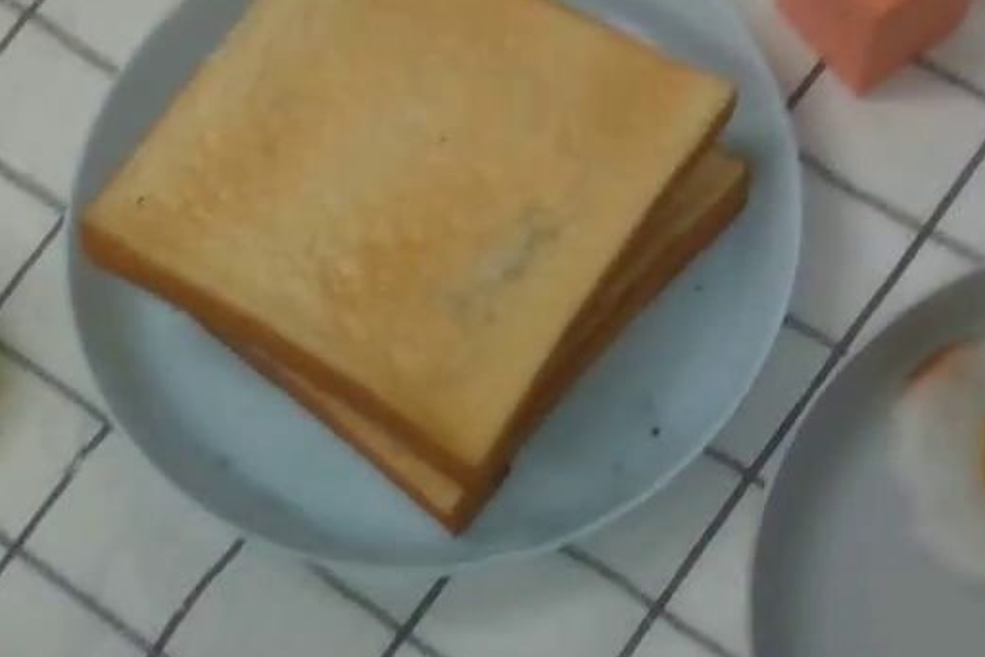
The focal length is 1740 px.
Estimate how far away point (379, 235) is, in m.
0.409
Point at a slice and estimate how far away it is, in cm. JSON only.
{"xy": [404, 168], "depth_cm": 41.5}
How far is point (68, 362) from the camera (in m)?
0.460
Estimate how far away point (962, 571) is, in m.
0.409
